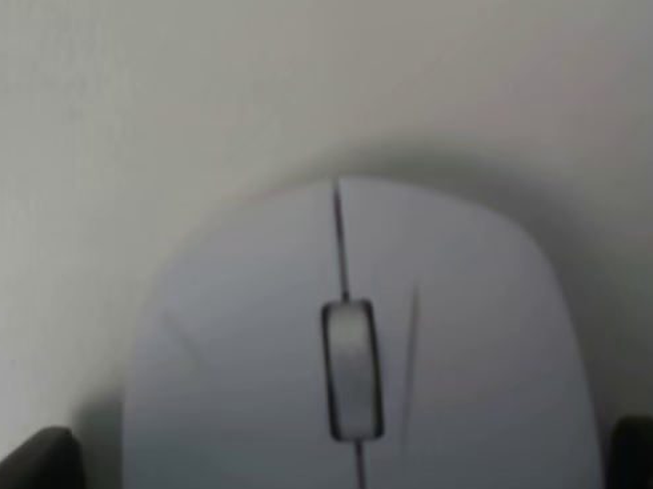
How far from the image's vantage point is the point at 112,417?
0.397 ft

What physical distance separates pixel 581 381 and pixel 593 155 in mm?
34

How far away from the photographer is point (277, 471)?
95 millimetres

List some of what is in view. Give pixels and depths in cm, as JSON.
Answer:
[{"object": "mouse", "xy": [347, 388], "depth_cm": 9.6}]

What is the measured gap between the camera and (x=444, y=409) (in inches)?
3.79

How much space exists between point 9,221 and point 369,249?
5.4 cm

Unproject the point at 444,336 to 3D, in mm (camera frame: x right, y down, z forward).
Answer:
(14, 11, 98)

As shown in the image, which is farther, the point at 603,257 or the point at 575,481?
the point at 603,257

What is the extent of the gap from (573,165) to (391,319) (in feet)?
0.127

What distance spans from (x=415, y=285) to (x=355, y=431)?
0.74 inches

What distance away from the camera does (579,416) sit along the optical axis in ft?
0.327

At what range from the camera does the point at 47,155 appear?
0.115 meters

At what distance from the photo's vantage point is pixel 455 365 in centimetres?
9.7

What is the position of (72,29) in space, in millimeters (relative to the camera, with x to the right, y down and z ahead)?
(-35, -30, 113)

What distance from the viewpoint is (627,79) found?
0.115m

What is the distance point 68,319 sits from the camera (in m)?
0.119
